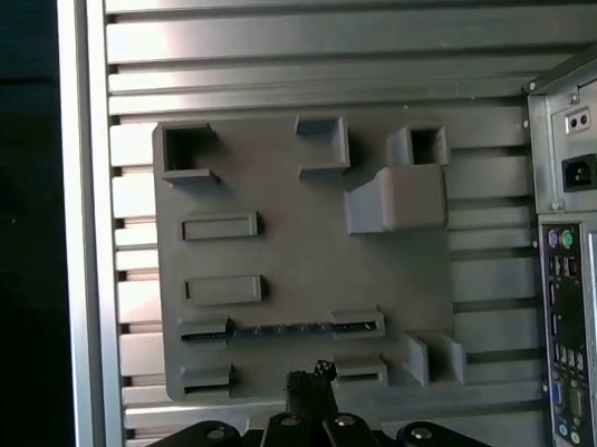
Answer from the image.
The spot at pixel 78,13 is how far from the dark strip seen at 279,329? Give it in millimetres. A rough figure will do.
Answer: 284 millimeters
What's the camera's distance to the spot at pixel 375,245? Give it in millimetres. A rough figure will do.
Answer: 333 millimeters
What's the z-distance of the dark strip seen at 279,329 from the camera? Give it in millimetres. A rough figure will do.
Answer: 317 millimeters
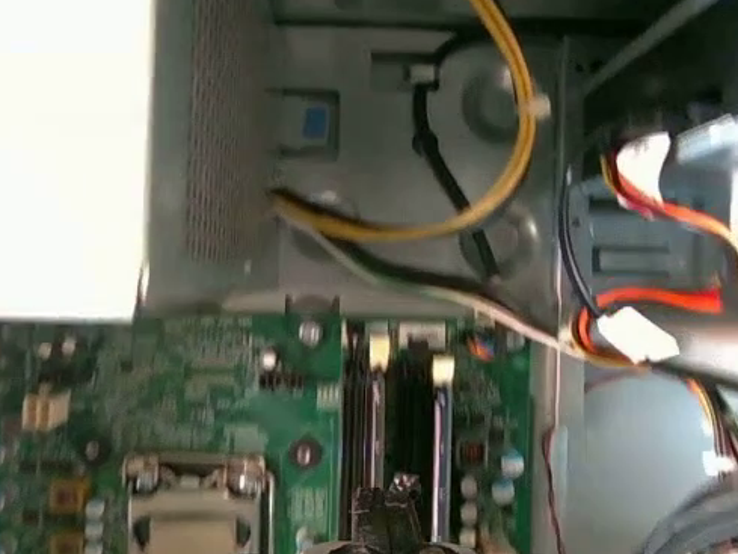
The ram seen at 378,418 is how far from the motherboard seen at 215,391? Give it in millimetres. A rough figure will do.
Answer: 59 millimeters
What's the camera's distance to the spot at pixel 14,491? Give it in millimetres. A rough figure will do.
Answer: 207 millimeters
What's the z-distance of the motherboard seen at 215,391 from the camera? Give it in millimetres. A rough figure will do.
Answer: 211 millimeters
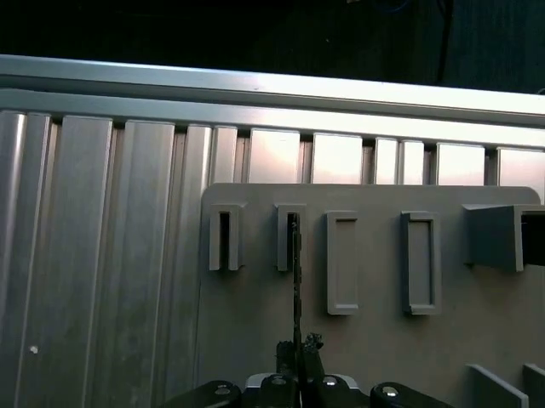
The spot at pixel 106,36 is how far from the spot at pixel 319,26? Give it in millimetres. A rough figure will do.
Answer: 652 millimeters
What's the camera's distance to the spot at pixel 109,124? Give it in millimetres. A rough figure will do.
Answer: 208 millimeters
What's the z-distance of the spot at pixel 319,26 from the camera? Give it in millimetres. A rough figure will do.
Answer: 1037 millimeters
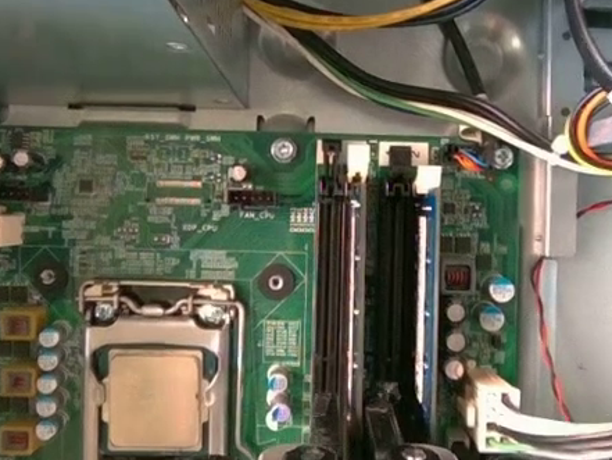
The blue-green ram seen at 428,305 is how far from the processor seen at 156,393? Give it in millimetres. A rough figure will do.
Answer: 91 millimeters
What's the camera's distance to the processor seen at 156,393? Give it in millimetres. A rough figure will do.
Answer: 180 millimeters
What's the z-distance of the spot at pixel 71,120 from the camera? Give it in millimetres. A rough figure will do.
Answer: 188 millimeters
